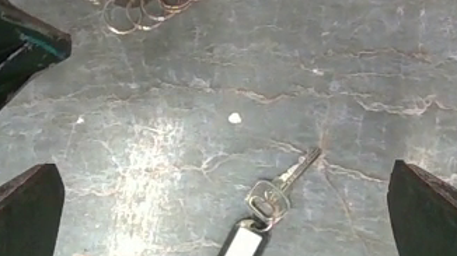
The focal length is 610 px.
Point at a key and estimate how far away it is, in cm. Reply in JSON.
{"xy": [269, 203], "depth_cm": 35.3}
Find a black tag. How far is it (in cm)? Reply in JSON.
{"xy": [240, 253], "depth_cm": 35.4}
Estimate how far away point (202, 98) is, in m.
0.363
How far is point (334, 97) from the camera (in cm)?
34.7
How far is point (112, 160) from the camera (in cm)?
37.4
